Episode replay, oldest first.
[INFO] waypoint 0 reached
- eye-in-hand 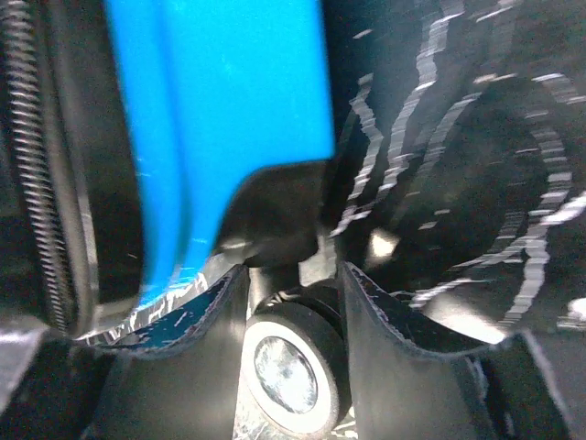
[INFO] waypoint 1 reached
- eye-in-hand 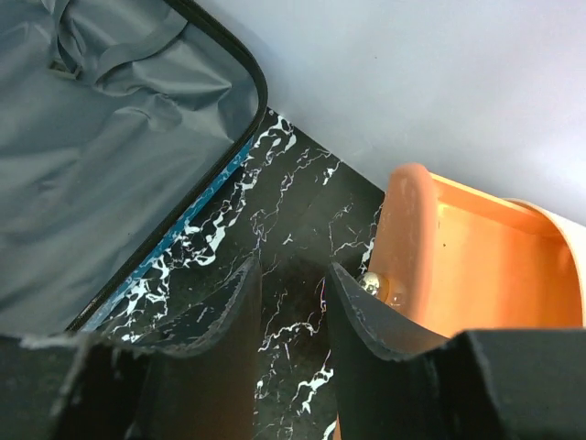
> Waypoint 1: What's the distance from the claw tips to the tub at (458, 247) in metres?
0.169 metres
